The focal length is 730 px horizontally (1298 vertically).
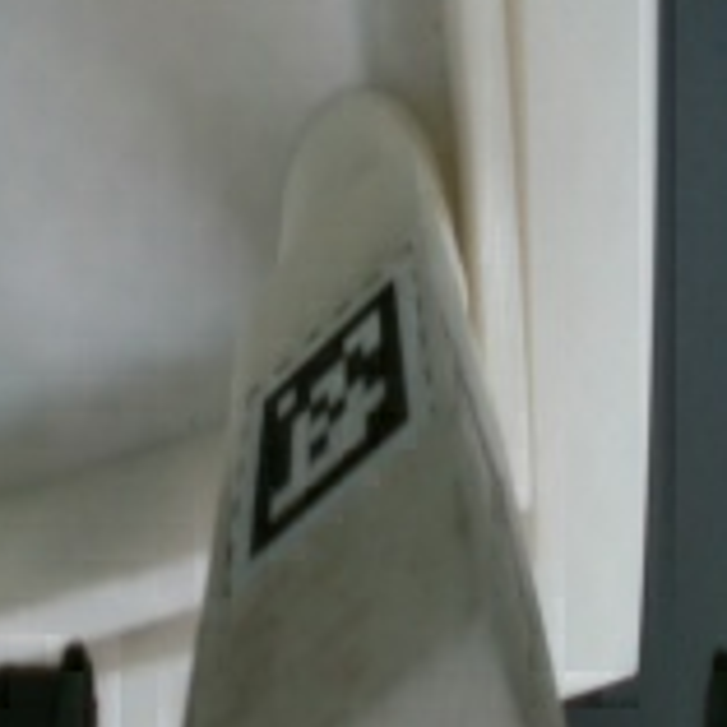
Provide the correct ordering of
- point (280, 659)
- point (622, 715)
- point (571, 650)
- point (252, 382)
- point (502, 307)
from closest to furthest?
point (280, 659)
point (252, 382)
point (502, 307)
point (571, 650)
point (622, 715)

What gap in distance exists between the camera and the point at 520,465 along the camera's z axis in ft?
0.45

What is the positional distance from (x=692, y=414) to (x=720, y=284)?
0.02 metres

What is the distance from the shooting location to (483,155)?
0.397 ft

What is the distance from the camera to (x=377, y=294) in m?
0.10

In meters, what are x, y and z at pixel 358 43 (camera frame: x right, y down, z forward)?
(-0.001, -0.035, 0.141)

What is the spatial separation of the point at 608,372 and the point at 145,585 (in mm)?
89

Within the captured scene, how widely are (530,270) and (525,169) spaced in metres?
0.01

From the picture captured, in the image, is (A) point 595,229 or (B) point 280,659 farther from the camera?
(A) point 595,229

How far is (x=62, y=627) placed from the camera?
0.14m

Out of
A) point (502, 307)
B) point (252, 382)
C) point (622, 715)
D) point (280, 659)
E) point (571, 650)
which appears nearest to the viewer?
point (280, 659)

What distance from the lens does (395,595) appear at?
2.60 inches

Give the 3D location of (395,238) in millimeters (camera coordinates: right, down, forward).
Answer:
(5, -10, 104)

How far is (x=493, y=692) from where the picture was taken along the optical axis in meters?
0.06

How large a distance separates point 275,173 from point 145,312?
0.108 ft

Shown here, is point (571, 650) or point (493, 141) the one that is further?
point (571, 650)

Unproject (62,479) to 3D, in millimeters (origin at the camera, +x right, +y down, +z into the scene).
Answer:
(-67, 14, 162)

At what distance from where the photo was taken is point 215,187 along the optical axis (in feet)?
0.48

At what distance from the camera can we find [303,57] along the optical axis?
0.14 meters

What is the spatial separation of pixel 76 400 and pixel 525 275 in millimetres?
96

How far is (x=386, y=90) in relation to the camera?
14.4cm

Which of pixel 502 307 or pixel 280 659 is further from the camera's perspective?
pixel 502 307

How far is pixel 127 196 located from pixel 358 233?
5.9cm
